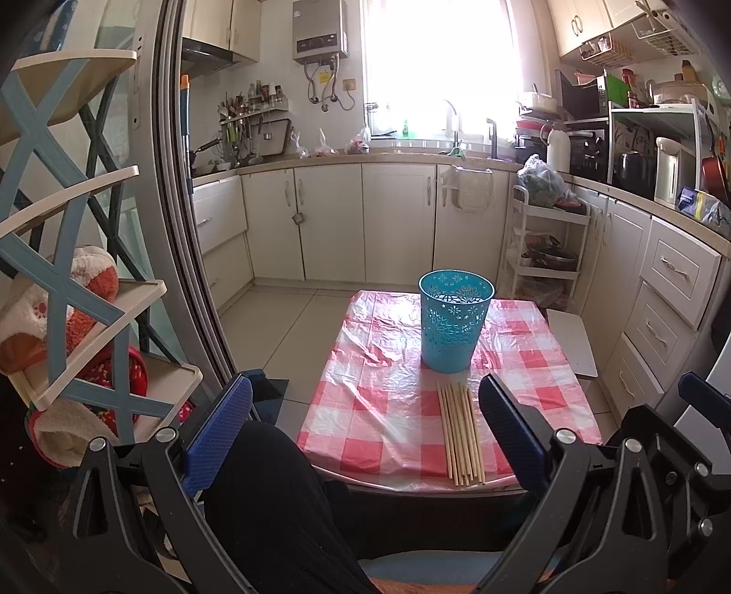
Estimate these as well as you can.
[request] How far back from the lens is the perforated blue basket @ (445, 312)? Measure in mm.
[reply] about 426 mm
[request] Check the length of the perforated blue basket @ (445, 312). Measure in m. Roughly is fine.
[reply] about 0.19 m
